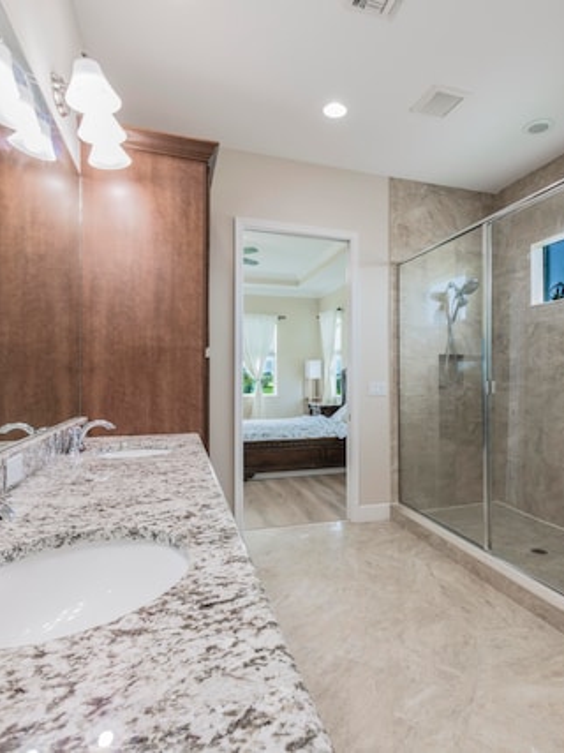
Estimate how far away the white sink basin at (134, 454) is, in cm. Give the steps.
Endpoints: (97, 455), (170, 452)
True span ≈ 29.6 cm
Span in pixels = √((170 - 97)² + (455 - 452)²) = 73 px
Focal length ≈ 450 px
Distance from the camera = focal length · true span / span in pixels = 450 · 29.6 / 73 = 182.5 cm
